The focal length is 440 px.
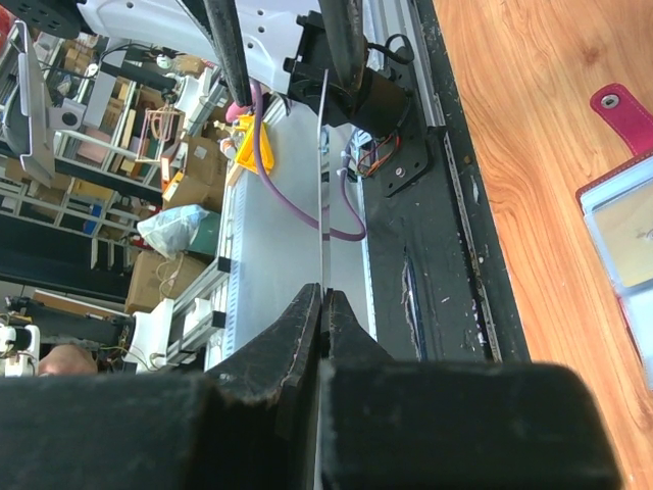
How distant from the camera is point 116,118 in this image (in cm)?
400.5

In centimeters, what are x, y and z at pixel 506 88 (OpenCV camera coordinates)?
(16.3, -14.2, 38.8)

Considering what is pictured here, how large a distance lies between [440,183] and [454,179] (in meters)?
0.014

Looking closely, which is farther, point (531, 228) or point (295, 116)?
point (295, 116)

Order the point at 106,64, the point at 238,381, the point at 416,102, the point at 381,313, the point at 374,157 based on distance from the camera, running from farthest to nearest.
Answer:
the point at 106,64, the point at 374,157, the point at 416,102, the point at 381,313, the point at 238,381

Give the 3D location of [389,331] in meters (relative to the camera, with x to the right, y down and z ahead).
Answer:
(0.061, 0.083, 0.423)

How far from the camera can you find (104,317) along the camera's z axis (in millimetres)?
1002

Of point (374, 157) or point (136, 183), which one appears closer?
point (374, 157)

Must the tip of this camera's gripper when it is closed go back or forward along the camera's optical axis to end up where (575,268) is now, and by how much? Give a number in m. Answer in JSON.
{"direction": "forward", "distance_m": 0.141}

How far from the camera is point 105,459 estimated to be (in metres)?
0.031

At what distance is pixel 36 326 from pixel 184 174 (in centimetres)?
254.4

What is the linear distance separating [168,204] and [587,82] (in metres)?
3.340

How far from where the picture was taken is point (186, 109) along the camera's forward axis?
141.3 centimetres

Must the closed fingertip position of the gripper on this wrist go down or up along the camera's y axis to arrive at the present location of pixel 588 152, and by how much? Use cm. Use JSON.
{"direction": "up", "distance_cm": 8.4}

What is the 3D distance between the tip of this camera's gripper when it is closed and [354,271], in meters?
0.354

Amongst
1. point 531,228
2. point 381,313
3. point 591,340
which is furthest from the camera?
point 381,313

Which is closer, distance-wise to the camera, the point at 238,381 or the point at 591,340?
the point at 238,381

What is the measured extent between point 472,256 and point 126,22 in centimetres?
37.8

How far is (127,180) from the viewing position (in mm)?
3857

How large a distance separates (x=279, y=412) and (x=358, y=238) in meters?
0.453

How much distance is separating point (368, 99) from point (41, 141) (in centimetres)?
49.0

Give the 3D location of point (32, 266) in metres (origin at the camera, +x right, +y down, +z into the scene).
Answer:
(-2.491, 0.187, 3.771)

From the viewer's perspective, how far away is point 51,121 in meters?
0.786

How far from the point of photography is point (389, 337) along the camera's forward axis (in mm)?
420

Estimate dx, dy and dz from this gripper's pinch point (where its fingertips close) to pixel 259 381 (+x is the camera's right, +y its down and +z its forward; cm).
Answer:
(-1.0, 0.5, -7.8)

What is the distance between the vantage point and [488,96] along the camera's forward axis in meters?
0.405

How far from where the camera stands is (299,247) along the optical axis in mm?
633
